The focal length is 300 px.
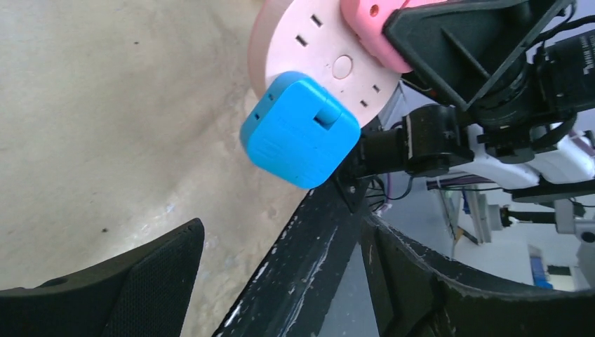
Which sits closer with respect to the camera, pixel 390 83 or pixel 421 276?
pixel 421 276

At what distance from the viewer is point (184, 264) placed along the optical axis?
0.115 m

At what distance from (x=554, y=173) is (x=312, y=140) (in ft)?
1.321

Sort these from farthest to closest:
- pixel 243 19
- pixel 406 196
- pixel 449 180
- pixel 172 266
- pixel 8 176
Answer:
pixel 449 180, pixel 406 196, pixel 243 19, pixel 8 176, pixel 172 266

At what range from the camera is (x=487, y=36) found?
0.184 metres

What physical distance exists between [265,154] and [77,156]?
0.362 feet

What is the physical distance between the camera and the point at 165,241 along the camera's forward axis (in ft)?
0.348

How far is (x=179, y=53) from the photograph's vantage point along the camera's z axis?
0.237 meters

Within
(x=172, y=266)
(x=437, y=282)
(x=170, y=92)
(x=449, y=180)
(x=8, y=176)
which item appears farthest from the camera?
(x=449, y=180)

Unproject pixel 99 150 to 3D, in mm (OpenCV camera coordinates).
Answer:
(-123, -13, 182)

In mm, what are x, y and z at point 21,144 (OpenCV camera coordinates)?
(-145, -14, 153)

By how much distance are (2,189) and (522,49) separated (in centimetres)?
29.7

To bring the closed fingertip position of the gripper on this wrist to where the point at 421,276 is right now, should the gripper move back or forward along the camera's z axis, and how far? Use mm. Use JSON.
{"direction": "back", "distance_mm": 61}

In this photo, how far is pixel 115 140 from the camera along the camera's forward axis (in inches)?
7.49

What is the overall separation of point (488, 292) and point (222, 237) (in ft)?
0.704

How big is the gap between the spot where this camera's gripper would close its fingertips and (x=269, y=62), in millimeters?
82

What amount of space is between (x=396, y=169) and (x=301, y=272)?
198 millimetres

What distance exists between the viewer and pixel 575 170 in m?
0.385

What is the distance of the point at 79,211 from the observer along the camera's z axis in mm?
170

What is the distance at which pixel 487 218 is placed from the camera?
1288 millimetres

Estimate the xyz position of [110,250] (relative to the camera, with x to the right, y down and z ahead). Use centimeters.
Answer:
(-11.6, 4.8, 18.0)

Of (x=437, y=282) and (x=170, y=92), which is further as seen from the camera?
(x=170, y=92)

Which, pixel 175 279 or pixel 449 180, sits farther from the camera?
pixel 449 180

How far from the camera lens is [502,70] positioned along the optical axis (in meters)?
0.187

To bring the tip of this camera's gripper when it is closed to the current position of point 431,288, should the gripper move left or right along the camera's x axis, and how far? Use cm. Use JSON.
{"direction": "right", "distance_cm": 4.2}

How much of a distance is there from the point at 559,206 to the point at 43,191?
0.909m

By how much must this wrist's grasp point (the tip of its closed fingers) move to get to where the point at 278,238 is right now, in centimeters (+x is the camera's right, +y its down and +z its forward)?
(-1.5, 4.3, 15.4)
